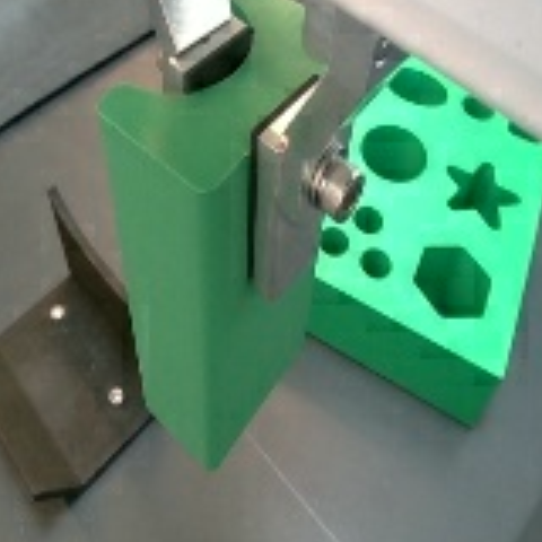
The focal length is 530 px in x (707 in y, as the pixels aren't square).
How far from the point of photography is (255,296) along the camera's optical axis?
0.533 ft

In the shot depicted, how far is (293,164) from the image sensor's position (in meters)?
0.123

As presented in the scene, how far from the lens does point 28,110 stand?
1.686 ft

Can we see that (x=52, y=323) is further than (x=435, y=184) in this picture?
No

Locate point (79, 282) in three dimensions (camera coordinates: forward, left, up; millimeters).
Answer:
(396, 147, -7)

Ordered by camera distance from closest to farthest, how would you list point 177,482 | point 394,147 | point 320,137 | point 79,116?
point 320,137
point 177,482
point 394,147
point 79,116

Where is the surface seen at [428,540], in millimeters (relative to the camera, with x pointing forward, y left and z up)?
(332, -99, -127)

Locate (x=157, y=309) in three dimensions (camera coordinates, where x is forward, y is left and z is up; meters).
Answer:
(0.158, 0.035, -0.009)

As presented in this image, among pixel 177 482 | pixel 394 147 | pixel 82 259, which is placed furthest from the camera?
pixel 394 147

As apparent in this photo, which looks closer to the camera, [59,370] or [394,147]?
[59,370]

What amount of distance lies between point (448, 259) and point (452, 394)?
0.076m

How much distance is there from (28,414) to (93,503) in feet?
0.210

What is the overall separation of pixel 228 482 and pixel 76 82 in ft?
1.203

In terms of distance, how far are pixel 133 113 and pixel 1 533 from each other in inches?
10.67

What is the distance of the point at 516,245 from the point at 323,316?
14.1 cm

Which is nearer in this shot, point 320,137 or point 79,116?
point 320,137

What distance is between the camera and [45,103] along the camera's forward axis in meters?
0.525

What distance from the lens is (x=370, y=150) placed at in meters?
0.464

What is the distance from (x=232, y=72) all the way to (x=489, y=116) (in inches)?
15.64

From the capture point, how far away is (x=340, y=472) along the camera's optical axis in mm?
351

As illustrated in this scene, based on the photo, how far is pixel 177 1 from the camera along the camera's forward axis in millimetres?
133

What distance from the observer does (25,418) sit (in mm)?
334

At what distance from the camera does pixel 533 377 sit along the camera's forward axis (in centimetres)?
39.9
